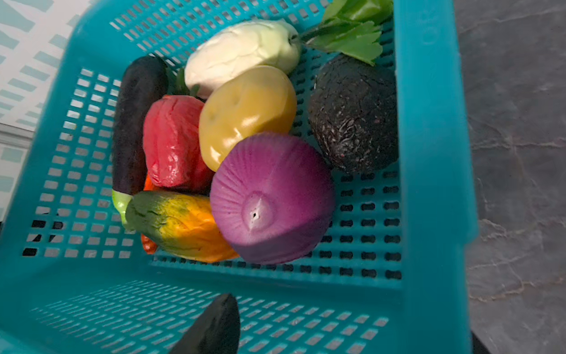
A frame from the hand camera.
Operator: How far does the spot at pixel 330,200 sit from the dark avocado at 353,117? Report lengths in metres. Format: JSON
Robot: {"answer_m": 0.046}
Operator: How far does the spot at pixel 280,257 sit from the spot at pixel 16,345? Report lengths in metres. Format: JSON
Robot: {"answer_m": 0.162}
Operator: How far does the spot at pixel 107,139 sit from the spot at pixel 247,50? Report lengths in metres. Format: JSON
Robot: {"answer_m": 0.184}
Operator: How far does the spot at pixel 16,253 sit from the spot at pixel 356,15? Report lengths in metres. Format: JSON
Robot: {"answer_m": 0.318}
